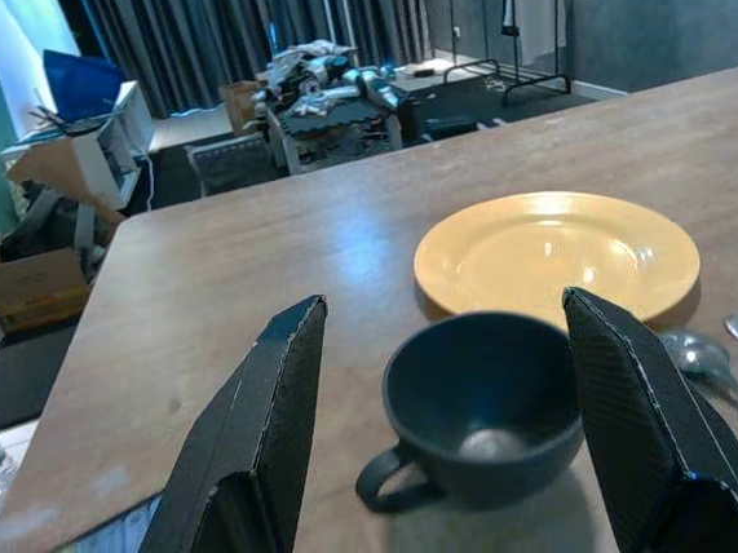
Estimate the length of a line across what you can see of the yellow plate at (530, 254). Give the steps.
Real span: about 19.7 cm
Edges: (422, 241), (696, 276)
Span in the image = sqrt((696 - 422)^2 + (276 - 241)^2) = 276 px
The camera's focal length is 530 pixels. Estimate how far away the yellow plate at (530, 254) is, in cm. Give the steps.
Distance from the camera = focal length * real span / span in the image = 530 * 19.7 / 276 = 37.8 cm
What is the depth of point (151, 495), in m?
0.258
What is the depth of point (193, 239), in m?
0.545
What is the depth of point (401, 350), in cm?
24.1
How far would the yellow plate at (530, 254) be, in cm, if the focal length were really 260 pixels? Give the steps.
Distance from the camera = focal length * real span / span in the image = 260 * 19.7 / 276 = 18.6 cm
